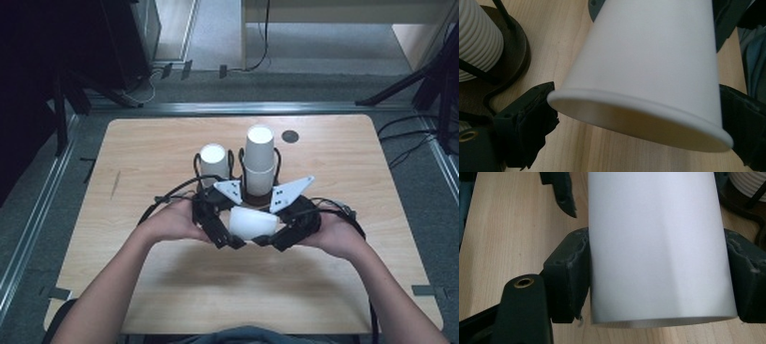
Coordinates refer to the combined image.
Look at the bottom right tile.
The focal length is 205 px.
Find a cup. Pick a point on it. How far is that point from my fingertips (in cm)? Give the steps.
Where the fingertips would meet: at (651, 243), depth ~ 11.2 cm
Cup: at (657, 222), depth ~ 6.9 cm
Forward = object depth - fingertip depth = 6.9 - 11.2 = -4.3 cm
Right of the fingertips ~ -0.1 cm
Down from the fingertips ~ -0.9 cm
Straight-line distance = sqrt(forward**2 + right**2 + down**2) = sqrt((-4.3)**2 + (-0.1)**2 + (-0.9)**2) = 4.4 cm
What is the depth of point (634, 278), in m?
0.067
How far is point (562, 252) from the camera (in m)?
0.073
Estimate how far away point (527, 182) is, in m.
0.249
